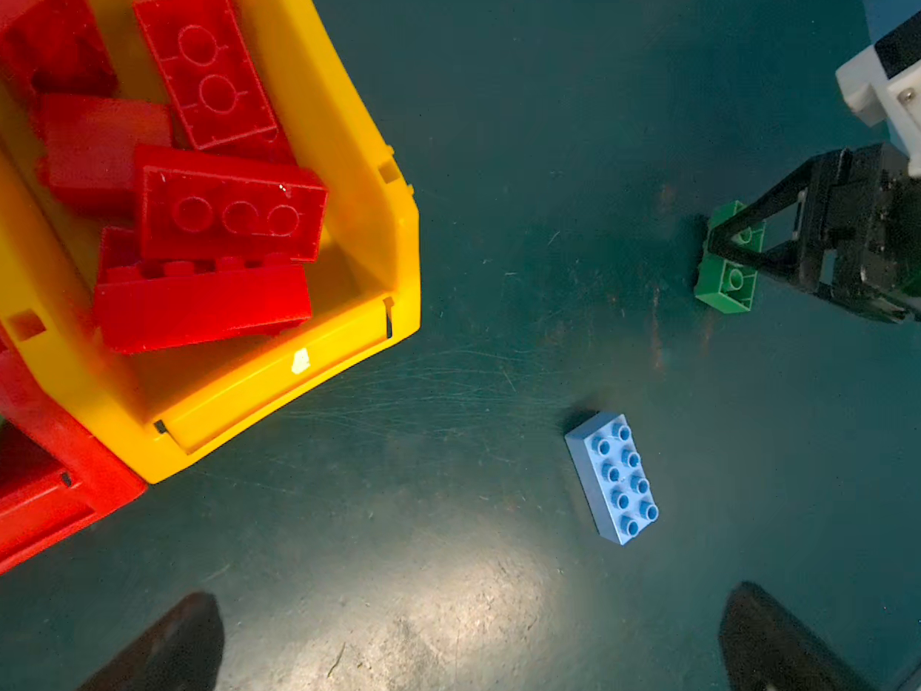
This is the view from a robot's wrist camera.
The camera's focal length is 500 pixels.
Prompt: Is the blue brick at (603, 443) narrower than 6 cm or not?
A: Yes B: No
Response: A

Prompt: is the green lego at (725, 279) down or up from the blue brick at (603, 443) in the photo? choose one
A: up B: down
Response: A

